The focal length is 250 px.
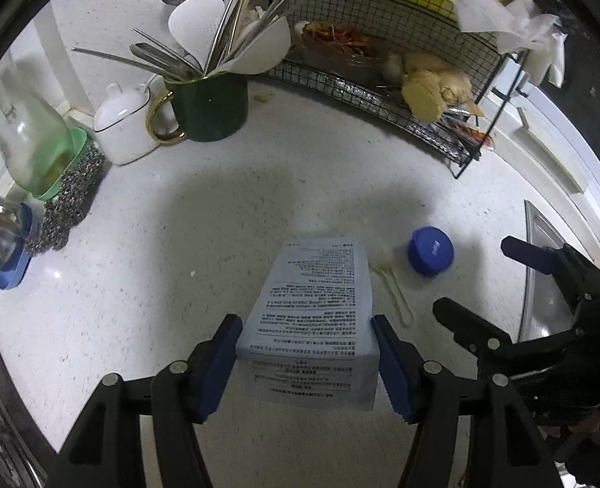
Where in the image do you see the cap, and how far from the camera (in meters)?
(430, 251), 0.186 meters

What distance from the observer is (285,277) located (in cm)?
14.9

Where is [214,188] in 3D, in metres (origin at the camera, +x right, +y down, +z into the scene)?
(-0.079, -0.051, 0.214)

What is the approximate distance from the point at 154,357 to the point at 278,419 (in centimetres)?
10.5

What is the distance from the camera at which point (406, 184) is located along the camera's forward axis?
0.233m

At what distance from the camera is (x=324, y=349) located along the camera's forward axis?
99 mm

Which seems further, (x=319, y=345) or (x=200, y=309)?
(x=200, y=309)

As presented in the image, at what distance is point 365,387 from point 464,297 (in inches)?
6.23

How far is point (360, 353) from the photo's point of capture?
0.093 metres

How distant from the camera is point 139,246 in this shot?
18.7 centimetres

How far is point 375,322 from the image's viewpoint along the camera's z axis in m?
0.103

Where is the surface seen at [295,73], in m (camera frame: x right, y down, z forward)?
(-0.006, -0.201, 0.243)

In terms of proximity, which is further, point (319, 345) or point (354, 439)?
point (354, 439)

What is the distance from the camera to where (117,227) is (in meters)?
0.192

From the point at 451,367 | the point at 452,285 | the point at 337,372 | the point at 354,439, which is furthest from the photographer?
the point at 452,285

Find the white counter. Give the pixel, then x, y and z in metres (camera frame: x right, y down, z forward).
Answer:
[178, 285], at (-0.096, 0.032, 0.177)

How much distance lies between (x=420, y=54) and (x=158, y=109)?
30.5 cm

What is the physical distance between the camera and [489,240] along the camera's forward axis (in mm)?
217

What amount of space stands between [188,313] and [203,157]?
153mm

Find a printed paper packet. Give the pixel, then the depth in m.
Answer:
(316, 305), 0.125 m
